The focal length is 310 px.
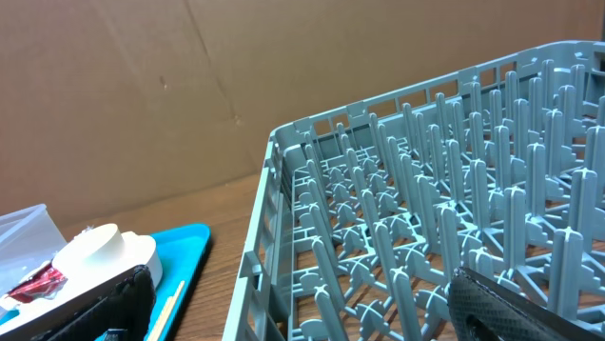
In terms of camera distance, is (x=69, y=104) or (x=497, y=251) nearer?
(x=497, y=251)

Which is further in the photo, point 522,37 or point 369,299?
point 522,37

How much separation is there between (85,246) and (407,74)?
55.8 centimetres

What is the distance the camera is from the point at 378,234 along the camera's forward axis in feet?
0.754

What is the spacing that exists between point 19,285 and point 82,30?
41.6 centimetres

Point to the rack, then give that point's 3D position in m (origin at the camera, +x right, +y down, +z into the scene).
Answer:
[427,228], at (0.126, 0.058, 0.311)

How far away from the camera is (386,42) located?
0.530 metres

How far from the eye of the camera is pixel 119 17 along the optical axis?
517 millimetres

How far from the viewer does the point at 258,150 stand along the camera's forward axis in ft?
2.047

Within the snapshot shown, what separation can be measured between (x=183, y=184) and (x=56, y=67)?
1.022 ft

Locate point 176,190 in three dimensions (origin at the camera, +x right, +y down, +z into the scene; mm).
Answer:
(-274, 42, 669)

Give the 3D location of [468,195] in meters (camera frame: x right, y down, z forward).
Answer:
(0.196, 0.030, 0.364)

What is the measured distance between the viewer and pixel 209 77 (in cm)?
56.1

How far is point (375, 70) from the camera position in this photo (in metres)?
0.553

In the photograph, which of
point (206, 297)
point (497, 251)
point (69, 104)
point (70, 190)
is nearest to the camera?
point (497, 251)

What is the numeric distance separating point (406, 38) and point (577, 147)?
29.5cm

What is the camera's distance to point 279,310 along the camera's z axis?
26.5 cm

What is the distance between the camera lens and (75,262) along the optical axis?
1.151 feet
